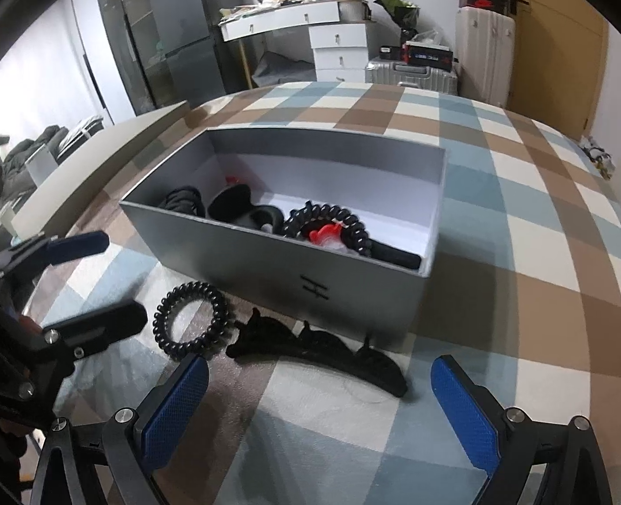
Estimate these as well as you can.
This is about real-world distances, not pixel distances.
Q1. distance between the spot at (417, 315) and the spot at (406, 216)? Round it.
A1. Approximately 7 centimeters.

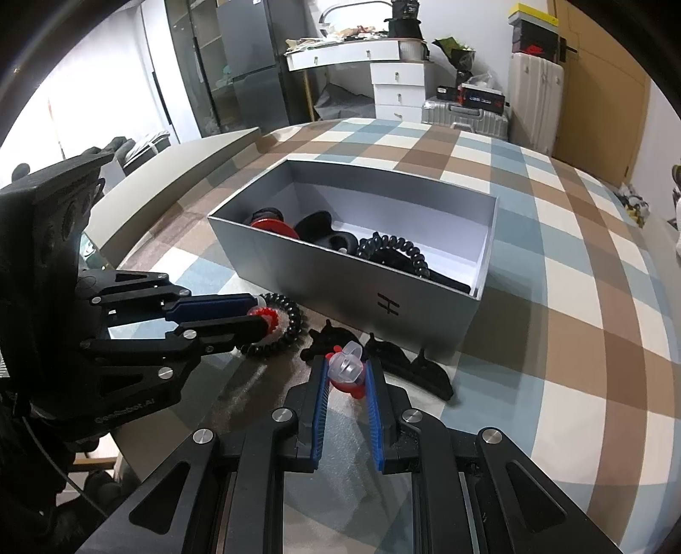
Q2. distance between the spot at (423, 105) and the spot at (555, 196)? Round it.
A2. Approximately 120 centimeters.

